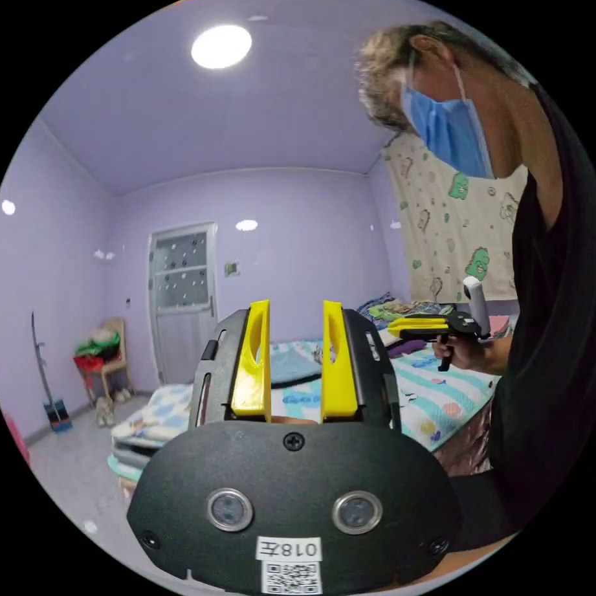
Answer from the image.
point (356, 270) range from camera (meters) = 2.28
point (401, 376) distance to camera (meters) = 0.78
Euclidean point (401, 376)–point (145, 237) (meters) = 3.20
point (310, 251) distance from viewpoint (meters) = 2.22
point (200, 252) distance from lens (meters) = 2.08
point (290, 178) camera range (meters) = 2.26
